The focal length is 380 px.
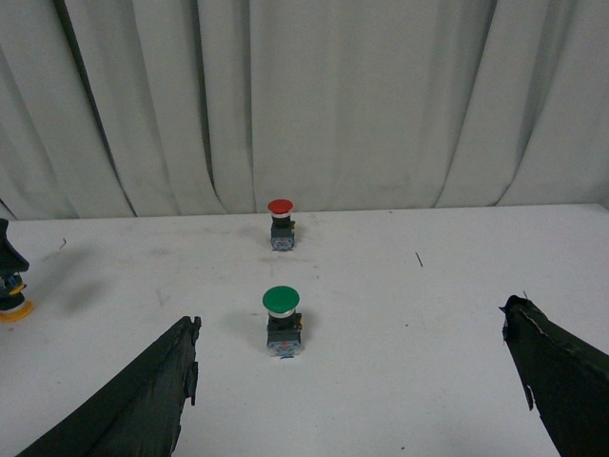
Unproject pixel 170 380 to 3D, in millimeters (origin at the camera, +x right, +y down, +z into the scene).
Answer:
(-30, 33, 83)

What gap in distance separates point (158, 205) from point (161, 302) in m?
0.26

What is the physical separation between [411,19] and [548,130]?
0.29m

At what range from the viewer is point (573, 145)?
0.63 meters

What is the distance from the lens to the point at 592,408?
0.240ft

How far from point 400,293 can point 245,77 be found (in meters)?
0.39

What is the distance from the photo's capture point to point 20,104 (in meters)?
0.59

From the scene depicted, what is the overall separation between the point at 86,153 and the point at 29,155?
0.11m

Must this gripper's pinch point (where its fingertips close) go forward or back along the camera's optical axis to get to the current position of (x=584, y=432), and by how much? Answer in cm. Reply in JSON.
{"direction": "back", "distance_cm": 2.5}

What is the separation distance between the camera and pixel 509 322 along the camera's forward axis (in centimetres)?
9.9

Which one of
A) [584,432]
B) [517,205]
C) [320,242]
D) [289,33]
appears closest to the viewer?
[584,432]

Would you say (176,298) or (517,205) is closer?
(176,298)

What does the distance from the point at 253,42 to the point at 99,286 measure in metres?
0.41

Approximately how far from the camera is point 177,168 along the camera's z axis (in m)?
0.65

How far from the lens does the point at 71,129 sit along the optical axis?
0.60 m

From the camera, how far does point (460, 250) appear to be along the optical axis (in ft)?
1.95

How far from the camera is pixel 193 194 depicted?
2.241ft

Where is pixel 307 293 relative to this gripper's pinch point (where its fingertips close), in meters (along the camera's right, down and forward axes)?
(-0.004, 0.060, 0.416)

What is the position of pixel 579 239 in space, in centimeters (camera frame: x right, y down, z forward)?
(44.9, 1.0, 61.3)

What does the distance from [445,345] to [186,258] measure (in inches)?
15.57

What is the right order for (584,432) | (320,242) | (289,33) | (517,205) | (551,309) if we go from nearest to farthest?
(584,432), (551,309), (289,33), (320,242), (517,205)

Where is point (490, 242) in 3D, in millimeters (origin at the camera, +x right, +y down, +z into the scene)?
(301, 15, 612)

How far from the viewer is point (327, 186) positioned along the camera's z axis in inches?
26.78

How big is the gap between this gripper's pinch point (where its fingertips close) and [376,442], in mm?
295

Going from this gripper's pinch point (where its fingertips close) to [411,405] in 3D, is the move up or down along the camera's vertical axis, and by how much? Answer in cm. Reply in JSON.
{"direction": "down", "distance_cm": 14.5}

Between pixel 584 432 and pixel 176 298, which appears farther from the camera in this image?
pixel 176 298
